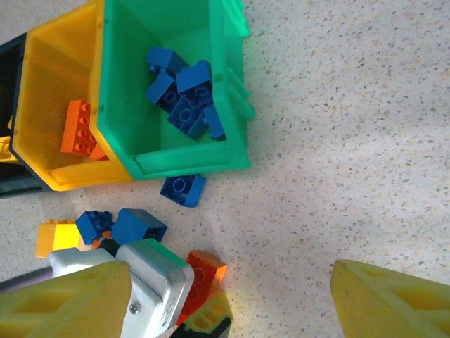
Operator: For the next grasp on the green container near column 193, row 24, shift left or shift right? Answer in JSON.
Robot: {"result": "left"}
Operator: How far ahead, along the approach direction, is the yellow bin near column 61, row 70 from the gripper fingers? Answer in centimeters. Answer in JSON.
Robot: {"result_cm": 28.5}
Operator: How far is the separate blue brick near column 181, row 189 from where the picture was taken? Answer in centimeters. Answer in JSON.
Robot: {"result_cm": 26.7}
Operator: What advance is still needed to bring the fingertips level with the green container near column 193, row 24? Answer in centimeters. Answer in JSON.
Robot: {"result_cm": 27.0}
